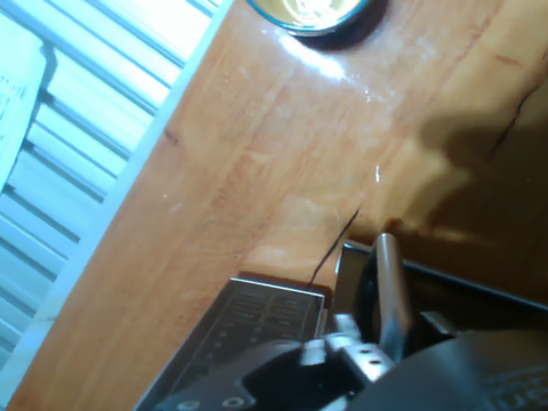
need distance the surface at (x=46, y=231) to the surface at (x=70, y=222)
Reply in plain English. In the real scene, the surface at (x=46, y=231) and the surface at (x=70, y=222) are separated by 1.0 inches, point to point.
need distance the surface at (x=183, y=70) to the surface at (x=434, y=117)
Reply in plain English. In the real scene, the surface at (x=183, y=70) and the surface at (x=434, y=117) are separated by 7.7 inches, point to point.
need distance the surface at (x=432, y=265) to the surface at (x=236, y=297)
Reply in plain English. In the real scene, the surface at (x=432, y=265) and the surface at (x=236, y=297) are separated by 6.2 inches, point to point.
